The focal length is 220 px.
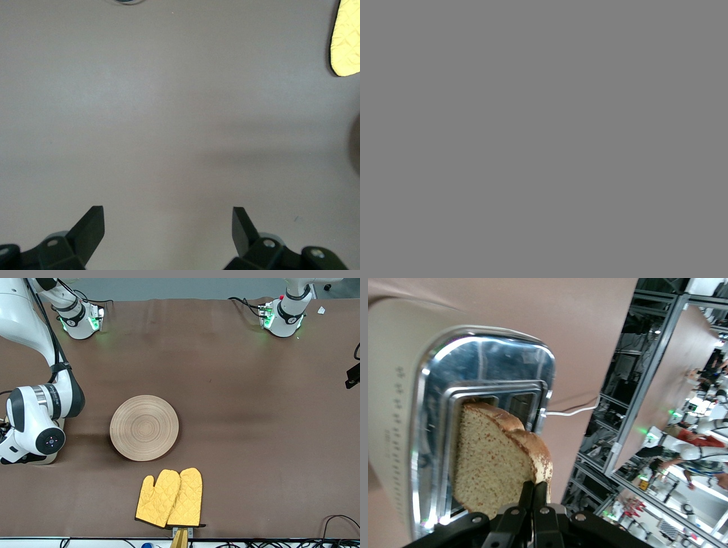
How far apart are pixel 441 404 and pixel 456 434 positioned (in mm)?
33

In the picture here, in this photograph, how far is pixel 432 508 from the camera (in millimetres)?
200

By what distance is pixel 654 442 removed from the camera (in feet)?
6.173

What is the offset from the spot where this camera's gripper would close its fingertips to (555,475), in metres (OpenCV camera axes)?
(0.034, 0.171, 0.655)

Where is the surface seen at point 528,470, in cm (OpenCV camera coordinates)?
(-1.5, 4.0, 15.2)

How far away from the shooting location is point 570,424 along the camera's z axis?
0.722m

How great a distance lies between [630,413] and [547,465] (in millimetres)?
1279

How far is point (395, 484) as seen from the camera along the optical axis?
20.6 cm

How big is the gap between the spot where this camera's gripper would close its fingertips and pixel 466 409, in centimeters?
8.6

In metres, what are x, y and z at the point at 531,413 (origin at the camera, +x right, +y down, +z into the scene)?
(-0.021, 0.000, 0.250)

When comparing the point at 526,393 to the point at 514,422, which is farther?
the point at 526,393

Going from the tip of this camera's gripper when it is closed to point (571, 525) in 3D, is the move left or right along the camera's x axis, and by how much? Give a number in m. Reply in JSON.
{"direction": "right", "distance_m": 0.022}

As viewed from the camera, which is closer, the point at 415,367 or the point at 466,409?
the point at 415,367

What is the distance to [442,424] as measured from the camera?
0.169 metres

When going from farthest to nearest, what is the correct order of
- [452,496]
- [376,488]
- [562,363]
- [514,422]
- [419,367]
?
[562,363] → [376,488] → [452,496] → [514,422] → [419,367]

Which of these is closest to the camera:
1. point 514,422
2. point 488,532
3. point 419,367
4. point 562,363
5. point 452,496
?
point 488,532

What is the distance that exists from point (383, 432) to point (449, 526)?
0.151 metres

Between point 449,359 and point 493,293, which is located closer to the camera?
point 449,359

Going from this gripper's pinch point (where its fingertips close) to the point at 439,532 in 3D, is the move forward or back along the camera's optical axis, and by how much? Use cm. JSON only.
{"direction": "back", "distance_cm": 6.5}

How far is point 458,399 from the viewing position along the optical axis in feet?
0.554

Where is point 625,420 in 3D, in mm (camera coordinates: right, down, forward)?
(478, 39, 1370)

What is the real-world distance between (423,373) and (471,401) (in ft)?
0.155

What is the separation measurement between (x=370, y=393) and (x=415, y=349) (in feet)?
0.337

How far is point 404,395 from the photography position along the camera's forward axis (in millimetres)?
161

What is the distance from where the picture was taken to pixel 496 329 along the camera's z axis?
6.92 inches

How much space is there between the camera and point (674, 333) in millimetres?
1149

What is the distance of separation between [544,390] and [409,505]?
0.551ft
